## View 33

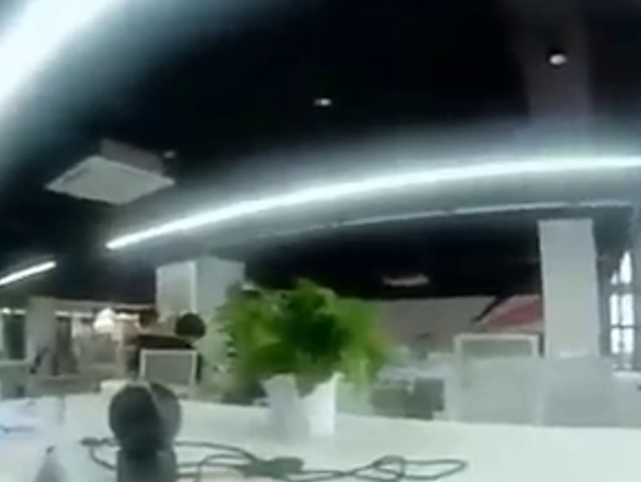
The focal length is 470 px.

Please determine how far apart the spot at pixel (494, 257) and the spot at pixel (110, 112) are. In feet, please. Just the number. 13.0
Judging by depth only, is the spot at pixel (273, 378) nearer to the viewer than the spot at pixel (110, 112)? yes
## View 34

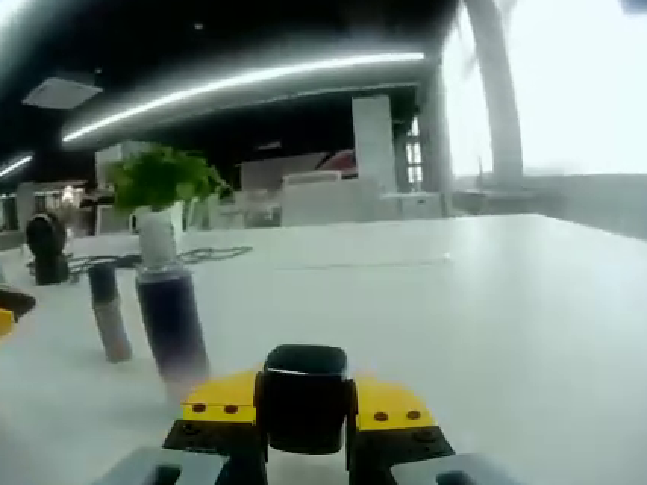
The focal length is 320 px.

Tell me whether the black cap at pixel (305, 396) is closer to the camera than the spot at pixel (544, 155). yes
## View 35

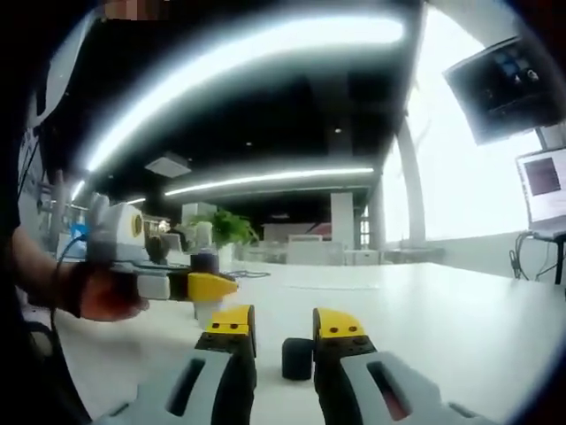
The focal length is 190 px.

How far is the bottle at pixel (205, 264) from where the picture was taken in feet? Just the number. 0.6
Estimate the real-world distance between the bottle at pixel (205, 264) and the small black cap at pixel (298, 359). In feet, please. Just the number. 0.4
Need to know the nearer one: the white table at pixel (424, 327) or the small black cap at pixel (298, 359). small black cap
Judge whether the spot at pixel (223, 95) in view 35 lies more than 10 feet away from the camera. no
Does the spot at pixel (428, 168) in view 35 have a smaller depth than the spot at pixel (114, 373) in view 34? no
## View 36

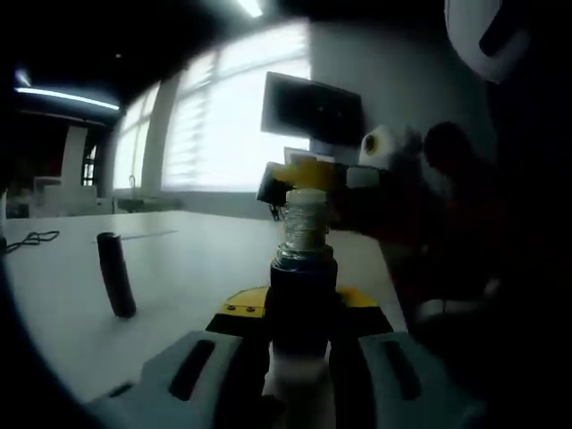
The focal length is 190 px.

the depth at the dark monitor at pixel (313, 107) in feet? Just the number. 3.1
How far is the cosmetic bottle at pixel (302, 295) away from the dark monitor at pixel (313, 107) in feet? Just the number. 3.5
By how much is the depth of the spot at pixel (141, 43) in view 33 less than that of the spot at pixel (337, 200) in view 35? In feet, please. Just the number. 8.2
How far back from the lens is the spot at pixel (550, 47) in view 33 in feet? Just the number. 8.2
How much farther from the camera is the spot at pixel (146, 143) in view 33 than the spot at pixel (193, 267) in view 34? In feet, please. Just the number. 9.8
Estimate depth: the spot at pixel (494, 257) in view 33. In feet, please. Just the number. 16.0
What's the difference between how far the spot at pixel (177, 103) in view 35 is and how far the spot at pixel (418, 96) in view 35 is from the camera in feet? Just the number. 1.3
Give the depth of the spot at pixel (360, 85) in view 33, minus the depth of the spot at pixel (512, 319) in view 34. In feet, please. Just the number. 9.1
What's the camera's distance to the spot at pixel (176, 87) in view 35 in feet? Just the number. 5.1
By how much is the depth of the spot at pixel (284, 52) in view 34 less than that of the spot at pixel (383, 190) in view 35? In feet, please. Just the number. 1.8
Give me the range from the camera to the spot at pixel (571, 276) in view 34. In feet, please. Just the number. 1.1
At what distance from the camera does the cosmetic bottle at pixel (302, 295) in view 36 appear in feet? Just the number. 0.3
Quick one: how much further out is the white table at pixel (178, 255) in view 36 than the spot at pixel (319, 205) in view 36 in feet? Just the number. 0.7
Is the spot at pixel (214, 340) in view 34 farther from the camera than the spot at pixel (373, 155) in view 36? yes
